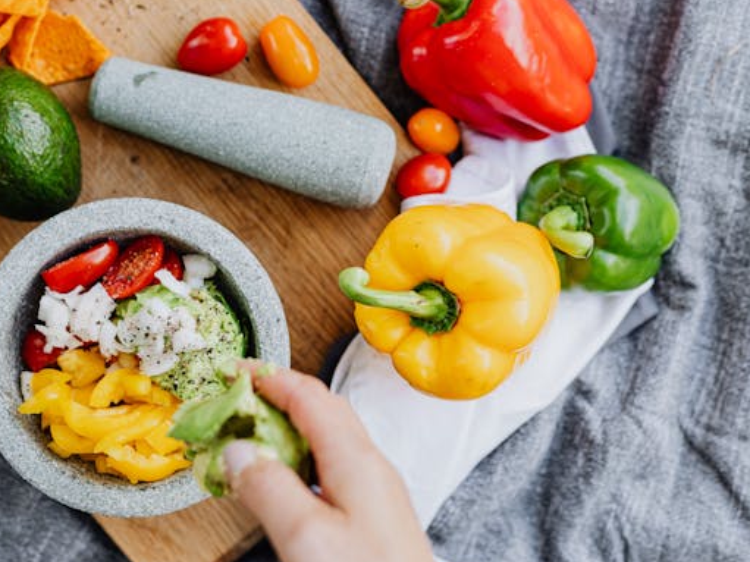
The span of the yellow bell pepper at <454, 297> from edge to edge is 0.088 m.
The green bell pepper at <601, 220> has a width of 0.070 m.
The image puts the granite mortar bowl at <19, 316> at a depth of 0.650 m.
